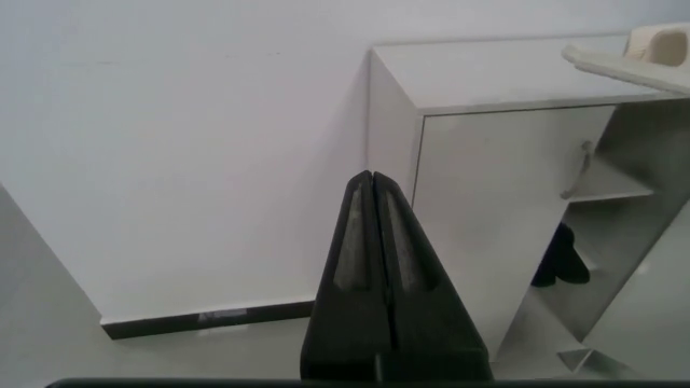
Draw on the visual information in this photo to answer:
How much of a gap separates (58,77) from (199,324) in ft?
2.215

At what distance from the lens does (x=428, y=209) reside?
48.4 cm

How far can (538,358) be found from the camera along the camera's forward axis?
2.844 feet

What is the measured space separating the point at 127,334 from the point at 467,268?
35.22 inches

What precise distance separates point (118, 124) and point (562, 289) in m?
1.043

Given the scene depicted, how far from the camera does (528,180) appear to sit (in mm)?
465

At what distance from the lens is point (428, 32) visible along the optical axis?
1.950ft

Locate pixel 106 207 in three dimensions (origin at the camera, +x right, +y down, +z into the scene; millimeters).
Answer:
(-494, 20, 731)

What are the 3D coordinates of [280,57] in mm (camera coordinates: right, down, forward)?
(-105, -236, 592)

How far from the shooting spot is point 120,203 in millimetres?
730

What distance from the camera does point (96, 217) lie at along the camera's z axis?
2.436 ft

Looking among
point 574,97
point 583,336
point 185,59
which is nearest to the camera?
point 574,97

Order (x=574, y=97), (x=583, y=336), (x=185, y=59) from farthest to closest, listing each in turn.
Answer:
1. (x=583, y=336)
2. (x=185, y=59)
3. (x=574, y=97)

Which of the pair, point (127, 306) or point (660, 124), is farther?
point (127, 306)

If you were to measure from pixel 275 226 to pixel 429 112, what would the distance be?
52.3cm

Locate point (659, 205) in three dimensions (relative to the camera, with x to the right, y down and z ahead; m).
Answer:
(0.569, 0.013, 0.630)

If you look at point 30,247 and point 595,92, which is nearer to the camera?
point 595,92

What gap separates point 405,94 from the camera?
431 mm

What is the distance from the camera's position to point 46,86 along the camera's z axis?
574 mm

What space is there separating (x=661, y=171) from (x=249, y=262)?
871 millimetres

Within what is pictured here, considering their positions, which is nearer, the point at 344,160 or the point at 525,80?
the point at 525,80

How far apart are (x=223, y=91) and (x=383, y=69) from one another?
0.922 ft

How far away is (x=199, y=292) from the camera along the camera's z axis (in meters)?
0.931
